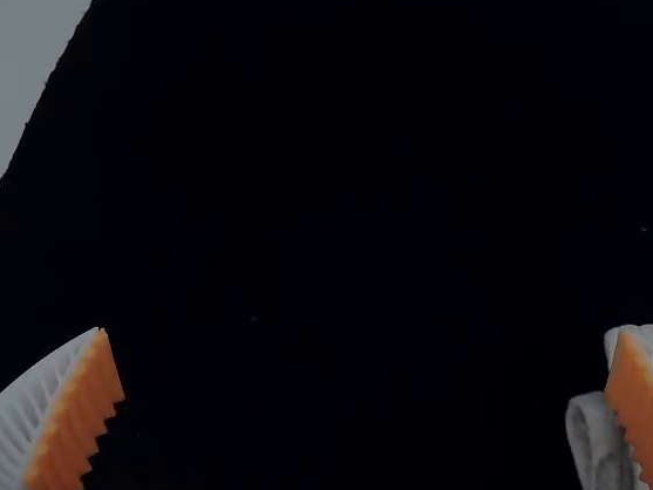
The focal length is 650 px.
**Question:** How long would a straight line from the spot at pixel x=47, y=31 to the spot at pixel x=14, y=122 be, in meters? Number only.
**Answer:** 0.102

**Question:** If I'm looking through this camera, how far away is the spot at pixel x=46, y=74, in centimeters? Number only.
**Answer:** 36.2

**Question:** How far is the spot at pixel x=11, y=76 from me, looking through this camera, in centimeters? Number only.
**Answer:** 36.8

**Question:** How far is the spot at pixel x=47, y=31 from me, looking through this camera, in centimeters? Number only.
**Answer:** 39.8

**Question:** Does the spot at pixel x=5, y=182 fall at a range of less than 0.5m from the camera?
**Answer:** Yes.

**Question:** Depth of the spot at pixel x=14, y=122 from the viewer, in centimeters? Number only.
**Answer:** 33.7

